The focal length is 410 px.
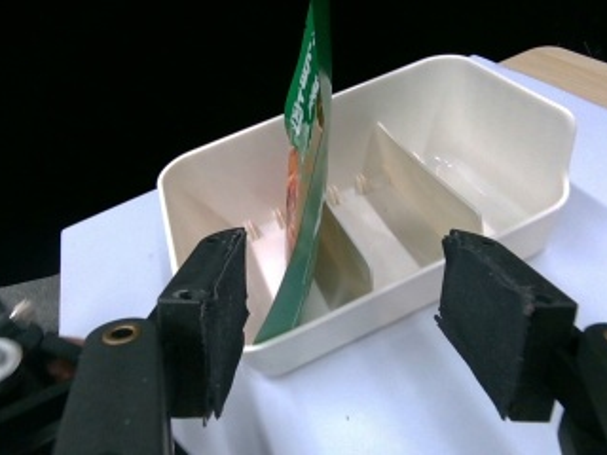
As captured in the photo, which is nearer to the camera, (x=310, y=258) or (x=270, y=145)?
(x=310, y=258)

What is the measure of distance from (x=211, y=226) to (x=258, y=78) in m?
0.688

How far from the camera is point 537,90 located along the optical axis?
16.19 inches

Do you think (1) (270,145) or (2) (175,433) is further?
(1) (270,145)

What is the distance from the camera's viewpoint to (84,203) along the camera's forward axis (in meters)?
1.016

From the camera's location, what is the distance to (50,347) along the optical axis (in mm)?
173

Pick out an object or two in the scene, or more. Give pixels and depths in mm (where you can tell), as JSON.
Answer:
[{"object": "tray", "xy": [513, 97], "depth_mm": 262}, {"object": "packet", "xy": [308, 143]}]

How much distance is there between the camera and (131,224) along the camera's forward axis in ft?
1.305

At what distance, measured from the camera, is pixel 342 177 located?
1.127 ft

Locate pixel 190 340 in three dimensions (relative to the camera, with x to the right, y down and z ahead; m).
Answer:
(-0.019, 0.019, 0.070)

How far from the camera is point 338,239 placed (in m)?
0.259

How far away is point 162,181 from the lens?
27.3 centimetres

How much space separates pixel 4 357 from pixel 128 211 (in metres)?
0.312

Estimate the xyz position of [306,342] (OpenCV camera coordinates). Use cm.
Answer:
(0.2, 6.4, 22.8)

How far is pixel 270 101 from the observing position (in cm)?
95.8

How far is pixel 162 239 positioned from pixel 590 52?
141.8 centimetres

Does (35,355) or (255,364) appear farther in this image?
(255,364)
